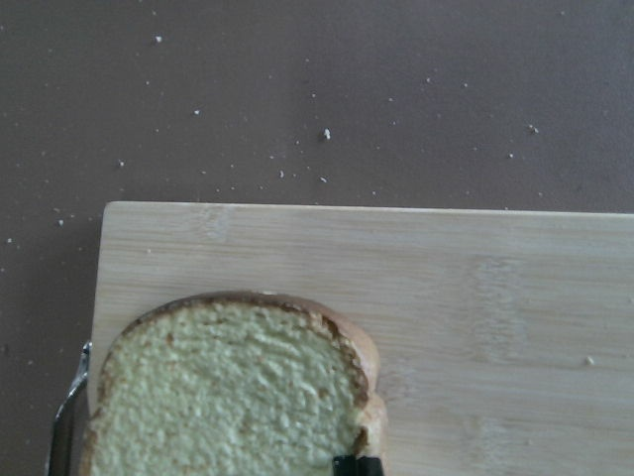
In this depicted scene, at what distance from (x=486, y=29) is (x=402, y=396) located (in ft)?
0.506

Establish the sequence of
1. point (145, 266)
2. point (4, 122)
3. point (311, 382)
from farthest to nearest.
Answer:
point (4, 122) → point (145, 266) → point (311, 382)

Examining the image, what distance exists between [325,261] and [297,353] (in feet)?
0.131

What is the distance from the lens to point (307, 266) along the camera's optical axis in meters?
0.181

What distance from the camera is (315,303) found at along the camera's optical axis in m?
0.172

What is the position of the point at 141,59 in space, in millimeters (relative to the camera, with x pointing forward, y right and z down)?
(223, -86, -86)

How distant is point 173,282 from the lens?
0.624 feet

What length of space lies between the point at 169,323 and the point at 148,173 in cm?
8.5

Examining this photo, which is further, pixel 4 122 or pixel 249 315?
pixel 4 122

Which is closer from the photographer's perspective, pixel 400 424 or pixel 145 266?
pixel 400 424

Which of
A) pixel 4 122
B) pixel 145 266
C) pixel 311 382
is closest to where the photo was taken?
pixel 311 382

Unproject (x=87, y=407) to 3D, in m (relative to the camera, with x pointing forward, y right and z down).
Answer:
(0.205, -0.104, 0.077)

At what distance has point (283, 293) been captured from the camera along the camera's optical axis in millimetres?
182

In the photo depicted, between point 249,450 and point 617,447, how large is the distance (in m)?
0.127

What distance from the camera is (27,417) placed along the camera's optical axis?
21.5 centimetres

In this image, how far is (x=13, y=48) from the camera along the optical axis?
237 mm

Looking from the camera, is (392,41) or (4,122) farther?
(4,122)

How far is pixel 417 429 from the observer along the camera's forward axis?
0.551ft

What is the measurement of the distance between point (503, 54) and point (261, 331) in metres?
0.150

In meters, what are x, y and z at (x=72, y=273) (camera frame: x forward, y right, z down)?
(0.218, -0.117, 0.017)

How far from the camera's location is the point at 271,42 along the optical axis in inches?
8.32

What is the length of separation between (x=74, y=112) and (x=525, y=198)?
0.700 feet

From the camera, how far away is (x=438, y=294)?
0.562 ft
